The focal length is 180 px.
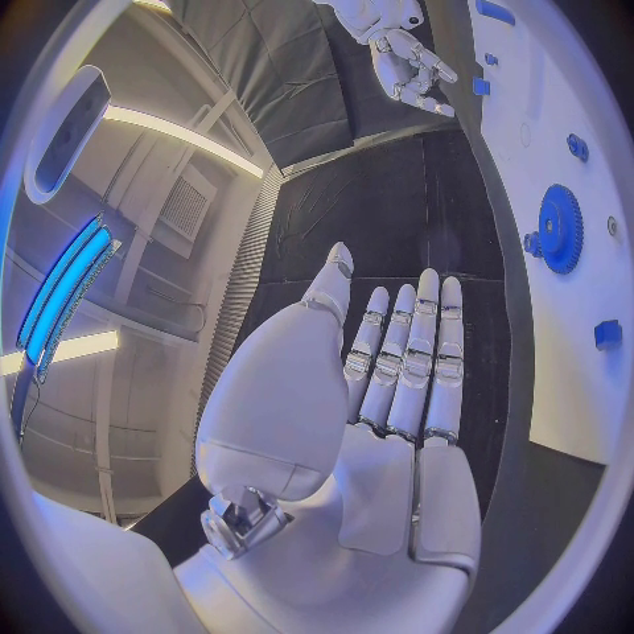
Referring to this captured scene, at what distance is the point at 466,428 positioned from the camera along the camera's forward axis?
16.68 inches

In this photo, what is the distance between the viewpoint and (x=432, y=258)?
62.6 centimetres

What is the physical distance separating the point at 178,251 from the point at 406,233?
2.259 meters

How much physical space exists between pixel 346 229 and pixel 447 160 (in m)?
0.624

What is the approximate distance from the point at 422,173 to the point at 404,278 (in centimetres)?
49.1

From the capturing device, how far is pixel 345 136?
0.980m

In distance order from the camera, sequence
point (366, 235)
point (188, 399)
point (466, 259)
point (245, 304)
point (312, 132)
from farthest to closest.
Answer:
point (188, 399) > point (245, 304) > point (312, 132) > point (366, 235) > point (466, 259)

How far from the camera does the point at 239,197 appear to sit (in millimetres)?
2023

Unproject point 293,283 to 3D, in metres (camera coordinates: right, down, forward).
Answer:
(-0.158, -0.165, 1.038)

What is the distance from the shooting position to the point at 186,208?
166.2cm

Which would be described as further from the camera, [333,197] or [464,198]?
[333,197]

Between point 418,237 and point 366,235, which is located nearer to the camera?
point 418,237

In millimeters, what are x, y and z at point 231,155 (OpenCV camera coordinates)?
(-846, -1242, 1324)

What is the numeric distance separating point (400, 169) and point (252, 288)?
3.894 feet

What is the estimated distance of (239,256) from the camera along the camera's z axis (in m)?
1.612

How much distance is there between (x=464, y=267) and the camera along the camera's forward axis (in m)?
0.546

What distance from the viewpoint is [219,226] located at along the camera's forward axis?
1921 millimetres

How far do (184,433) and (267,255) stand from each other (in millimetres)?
1869

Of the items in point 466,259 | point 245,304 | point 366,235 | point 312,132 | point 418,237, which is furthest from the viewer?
point 245,304

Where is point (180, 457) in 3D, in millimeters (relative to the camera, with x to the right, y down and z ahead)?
(-1616, 1283, 1456)

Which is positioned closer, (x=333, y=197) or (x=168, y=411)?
(x=333, y=197)

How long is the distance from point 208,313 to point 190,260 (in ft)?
1.846

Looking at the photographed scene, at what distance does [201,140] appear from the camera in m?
1.059
